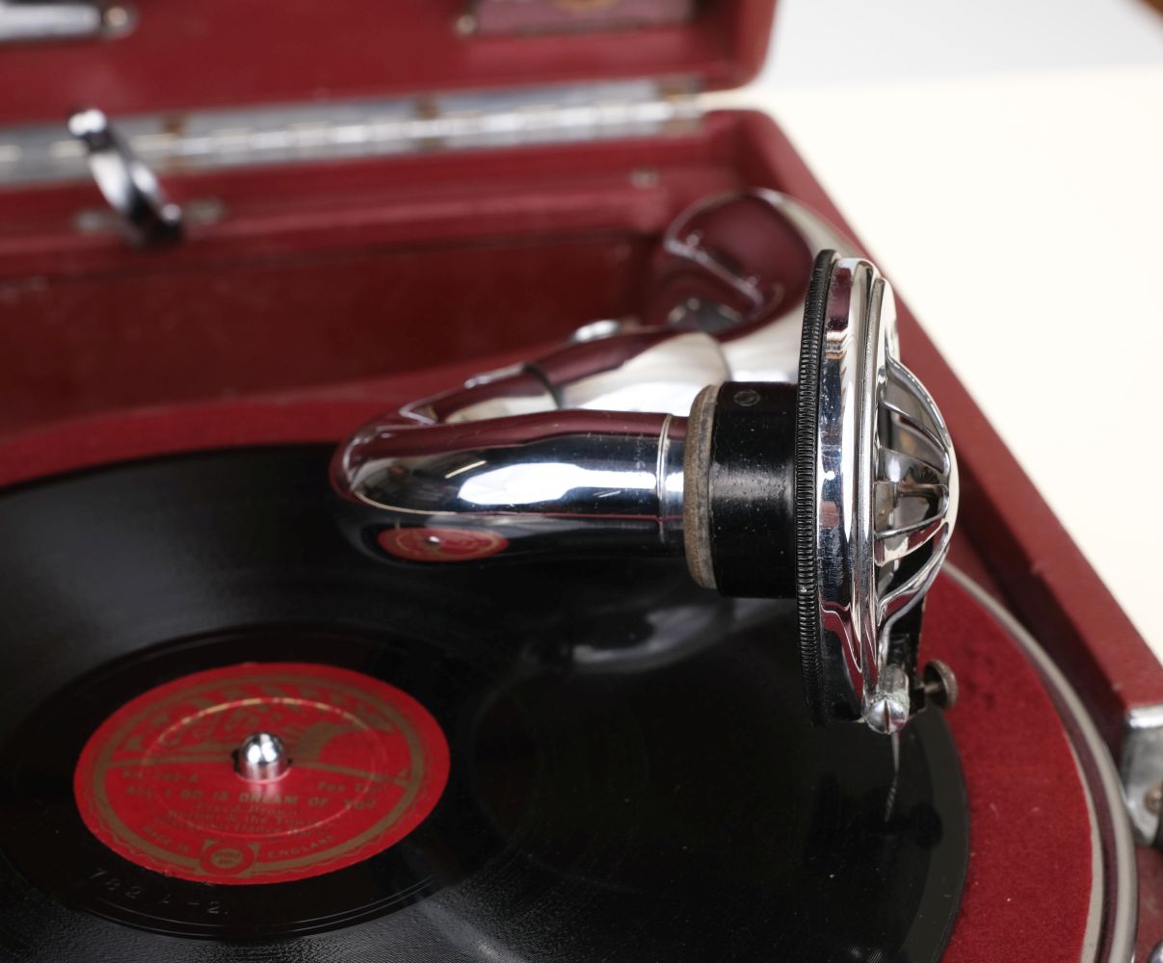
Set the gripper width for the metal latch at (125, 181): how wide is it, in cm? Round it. 1 cm
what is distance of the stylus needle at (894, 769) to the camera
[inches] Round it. 11 in
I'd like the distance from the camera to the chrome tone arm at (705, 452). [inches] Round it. 11 in
